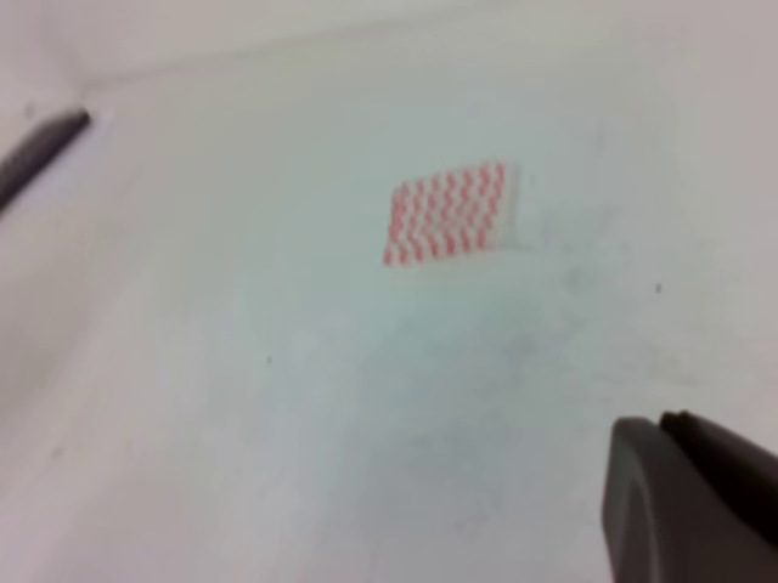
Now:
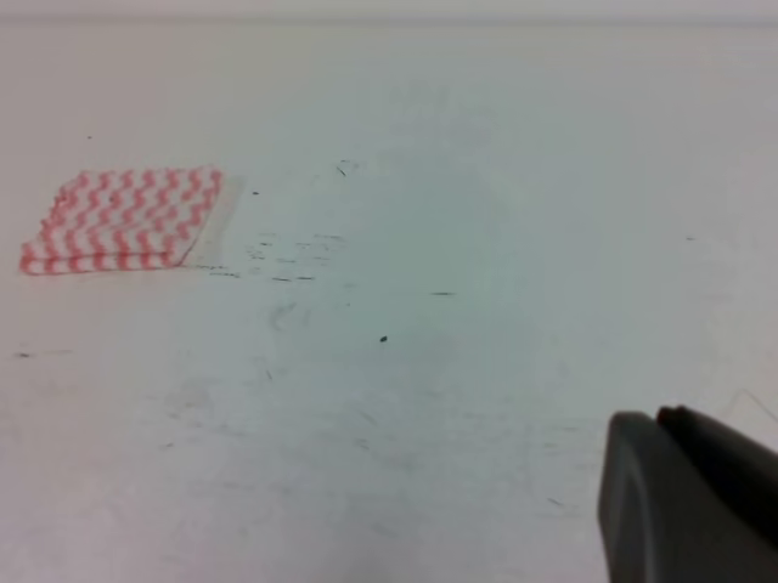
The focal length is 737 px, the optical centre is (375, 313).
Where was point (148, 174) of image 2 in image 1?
[450, 175]
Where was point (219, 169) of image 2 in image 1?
[500, 161]
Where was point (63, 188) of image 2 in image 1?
[394, 199]
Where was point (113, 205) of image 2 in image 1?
[432, 207]
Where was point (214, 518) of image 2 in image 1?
[558, 422]
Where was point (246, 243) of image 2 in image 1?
[536, 223]
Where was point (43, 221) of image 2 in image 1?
[389, 227]
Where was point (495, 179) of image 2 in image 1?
[736, 132]
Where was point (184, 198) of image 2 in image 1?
[481, 193]
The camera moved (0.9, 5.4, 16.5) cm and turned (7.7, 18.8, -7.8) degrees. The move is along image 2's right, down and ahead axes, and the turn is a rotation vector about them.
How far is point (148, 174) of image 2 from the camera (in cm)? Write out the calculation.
In image 1: (450, 175)
Lens distortion: small
Without the rotation = (450, 175) rotated by (-7.7, -18.8, 7.8) degrees = (218, 269)
Disparity in y = 269 - 174 = 95 px
Pixels from centre = 269 - 313 = -44 px
Depth = (focal length * move down - pixels from centre * move ahead) / disparity = (737 * 5.4 - (-44) * 16.5) / 95 = (3979.8 - (-726)) / 95 = 4705.8 / 95 = 49.5 cm
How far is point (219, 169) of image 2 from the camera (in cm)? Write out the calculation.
In image 1: (500, 161)
Lens distortion: small
Without the rotation = (500, 161) rotated by (-7.7, -18.8, 7.8) degrees = (269, 265)
Disparity in y = 265 - 169 = 96 px
Pixels from centre = 265 - 313 = -48 px
Depth = (focal length * move down - pixels from centre * move ahead) / disparity = (737 * 5.4 - (-48) * 16.5) / 96 = (3979.8 - (-792)) / 96 = 4771.8 / 96 = 49.7 cm
